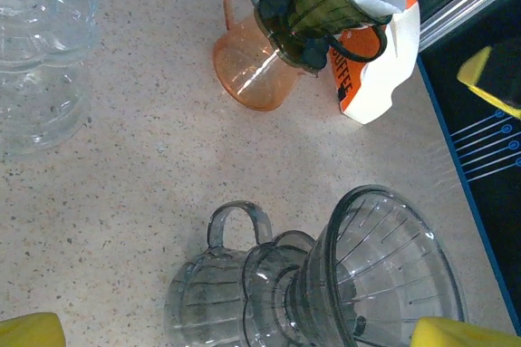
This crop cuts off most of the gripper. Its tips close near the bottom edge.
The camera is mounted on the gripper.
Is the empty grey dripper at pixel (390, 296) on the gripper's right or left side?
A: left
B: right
B

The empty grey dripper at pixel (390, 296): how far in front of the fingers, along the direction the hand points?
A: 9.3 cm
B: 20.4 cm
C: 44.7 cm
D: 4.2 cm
A

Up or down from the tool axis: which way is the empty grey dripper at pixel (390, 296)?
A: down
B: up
A

